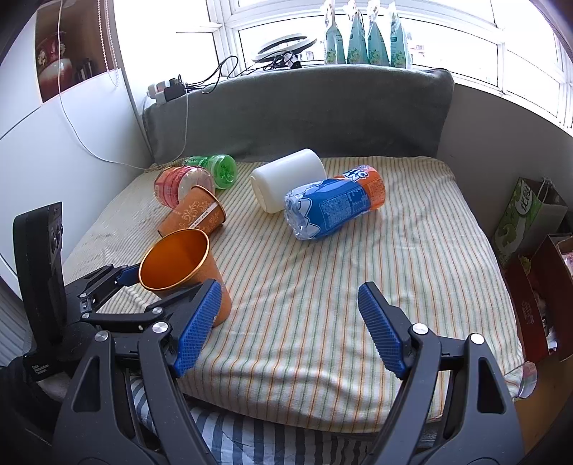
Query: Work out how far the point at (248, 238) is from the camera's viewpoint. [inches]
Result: 11.6
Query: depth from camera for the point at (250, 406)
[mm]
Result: 146
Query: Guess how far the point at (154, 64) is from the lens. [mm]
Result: 527
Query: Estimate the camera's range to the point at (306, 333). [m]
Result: 0.185
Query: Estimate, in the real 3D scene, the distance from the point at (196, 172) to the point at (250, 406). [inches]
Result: 12.9
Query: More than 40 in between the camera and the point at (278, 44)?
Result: No
